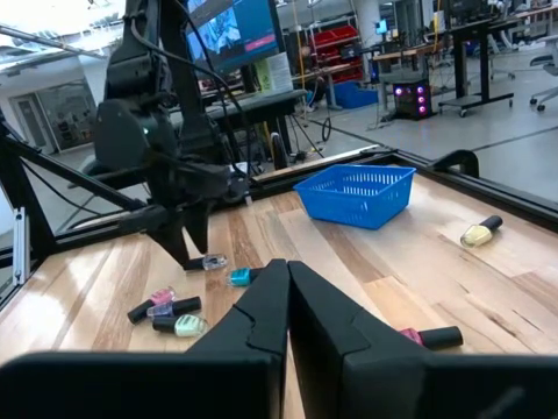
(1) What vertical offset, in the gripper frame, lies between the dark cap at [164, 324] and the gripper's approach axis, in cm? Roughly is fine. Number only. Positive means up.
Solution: -21
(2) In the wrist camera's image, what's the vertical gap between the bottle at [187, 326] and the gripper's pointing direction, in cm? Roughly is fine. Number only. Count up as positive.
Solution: -20
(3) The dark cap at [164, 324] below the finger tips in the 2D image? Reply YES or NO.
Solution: YES
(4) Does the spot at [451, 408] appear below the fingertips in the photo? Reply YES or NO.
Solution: YES
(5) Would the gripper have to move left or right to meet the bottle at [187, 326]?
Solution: left
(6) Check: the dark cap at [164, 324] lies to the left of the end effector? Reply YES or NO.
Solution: YES
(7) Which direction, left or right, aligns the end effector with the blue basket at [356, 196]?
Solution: right
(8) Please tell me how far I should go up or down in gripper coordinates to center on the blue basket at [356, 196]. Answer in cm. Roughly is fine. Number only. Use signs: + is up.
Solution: -10
